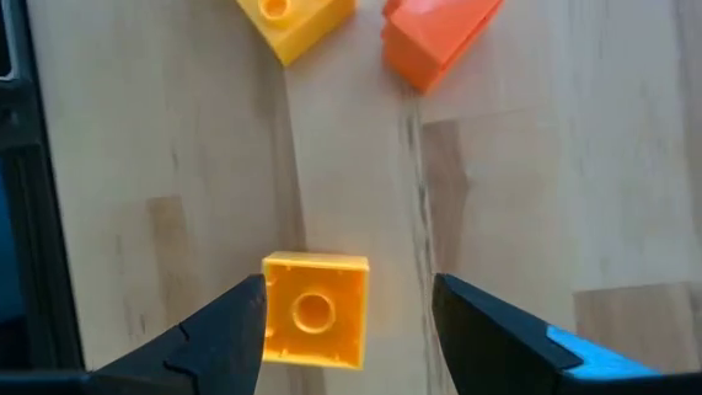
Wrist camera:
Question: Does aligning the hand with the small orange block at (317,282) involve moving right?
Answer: no

